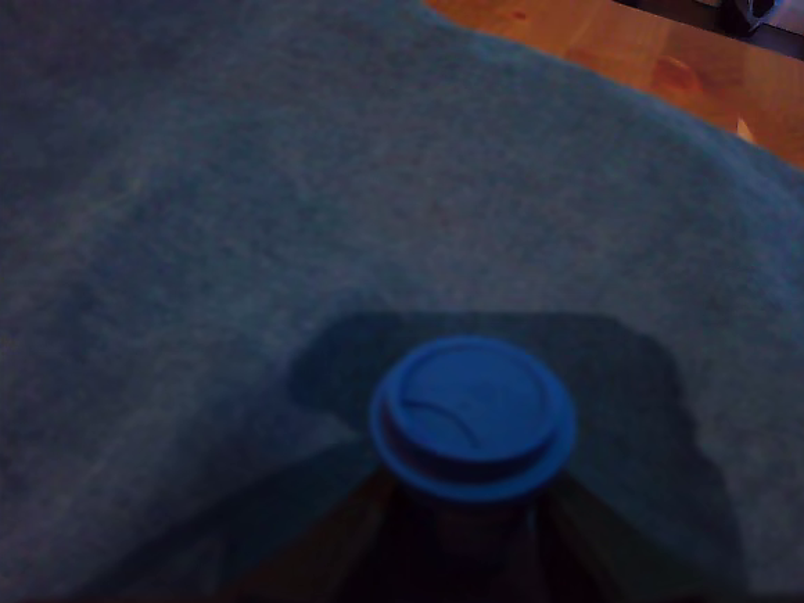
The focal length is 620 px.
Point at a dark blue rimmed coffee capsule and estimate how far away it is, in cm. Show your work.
Pixel: (472, 415)
Edges: (369, 420), (577, 420)
Size in the image = 577 - 369 = 208 px
Real size ≈ 3.4 cm
Distance = focal length * real size / size in the image = 620 * 3.4 / 208 = 10.1 cm
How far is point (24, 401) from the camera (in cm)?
12.8
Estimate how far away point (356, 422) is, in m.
0.14
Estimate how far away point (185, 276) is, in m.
0.16
